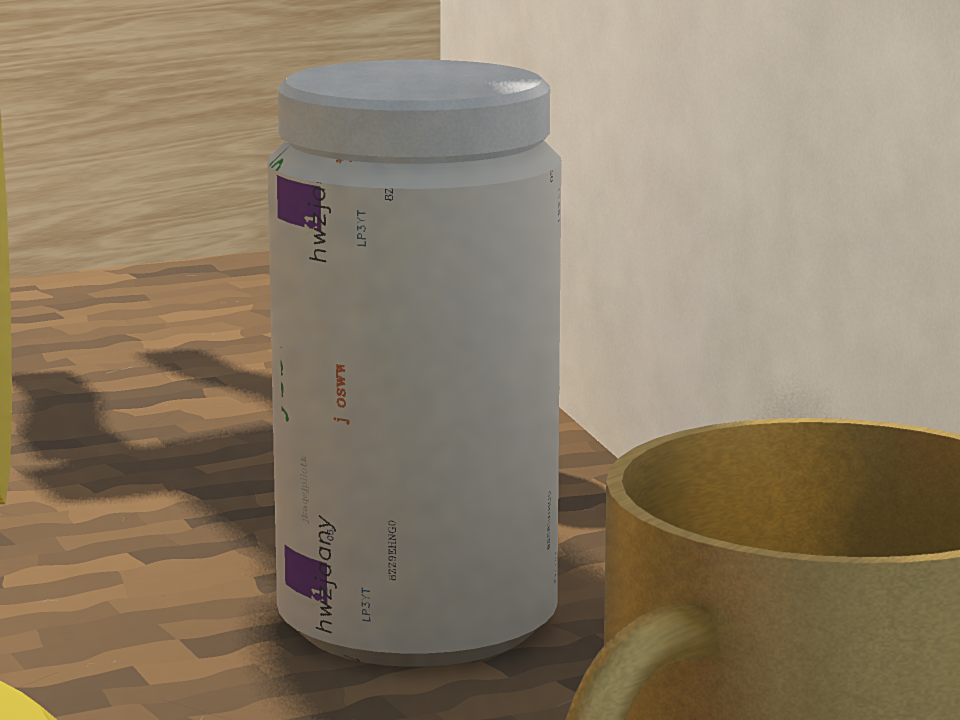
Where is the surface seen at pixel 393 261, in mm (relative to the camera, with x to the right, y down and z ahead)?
(-20, -23, 599)

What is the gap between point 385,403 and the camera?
609 millimetres

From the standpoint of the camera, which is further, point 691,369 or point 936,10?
point 691,369

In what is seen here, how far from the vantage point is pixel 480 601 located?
62.6 centimetres

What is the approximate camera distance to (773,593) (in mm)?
448

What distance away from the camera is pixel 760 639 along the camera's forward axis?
0.452 metres

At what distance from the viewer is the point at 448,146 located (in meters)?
0.595

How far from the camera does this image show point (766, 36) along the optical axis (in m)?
0.657

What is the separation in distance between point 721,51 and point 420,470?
156 millimetres

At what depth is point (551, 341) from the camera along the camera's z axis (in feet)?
2.061

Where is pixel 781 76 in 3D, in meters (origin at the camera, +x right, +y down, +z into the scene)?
(0.077, -0.073, 0.650)

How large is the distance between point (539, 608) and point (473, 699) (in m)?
0.038

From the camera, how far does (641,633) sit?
1.456 ft

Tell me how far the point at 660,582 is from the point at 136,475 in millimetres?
346

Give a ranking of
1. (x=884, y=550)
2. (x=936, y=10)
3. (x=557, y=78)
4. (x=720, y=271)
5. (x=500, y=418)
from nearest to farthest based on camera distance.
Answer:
(x=884, y=550) → (x=936, y=10) → (x=500, y=418) → (x=720, y=271) → (x=557, y=78)

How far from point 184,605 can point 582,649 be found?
10.9 centimetres

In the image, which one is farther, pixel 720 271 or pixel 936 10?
pixel 720 271

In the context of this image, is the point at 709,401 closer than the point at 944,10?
No

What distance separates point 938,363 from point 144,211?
4.033m

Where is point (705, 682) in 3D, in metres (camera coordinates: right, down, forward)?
(0.041, 0.059, 0.460)

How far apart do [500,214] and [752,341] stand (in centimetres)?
10.9

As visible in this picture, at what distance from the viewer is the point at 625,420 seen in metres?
0.788

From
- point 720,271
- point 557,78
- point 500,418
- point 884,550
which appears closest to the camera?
point 884,550
